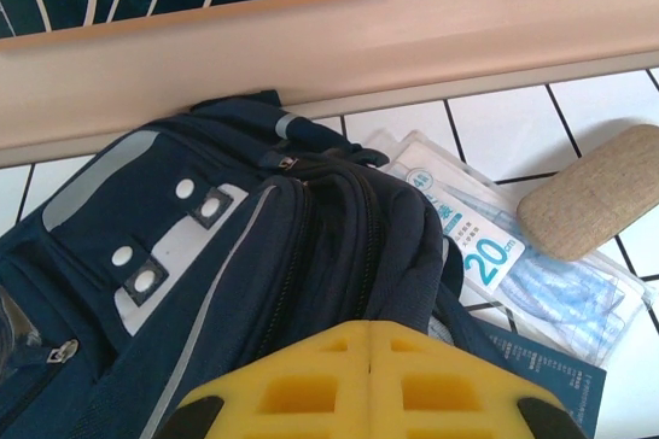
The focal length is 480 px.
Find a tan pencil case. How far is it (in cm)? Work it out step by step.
Position in the image: (607, 189)
Opposite edges: (584, 156), (631, 224)
Apparent size = √((631 − 584)² + (224 − 156)²) = 83 px
Real size ≈ 6.1 cm
Depth = focal length × real size ÷ apparent size = 480 × 6.1 ÷ 83 = 35.3 cm
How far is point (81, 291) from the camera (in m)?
0.327
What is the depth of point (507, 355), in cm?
32.0
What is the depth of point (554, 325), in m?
0.337
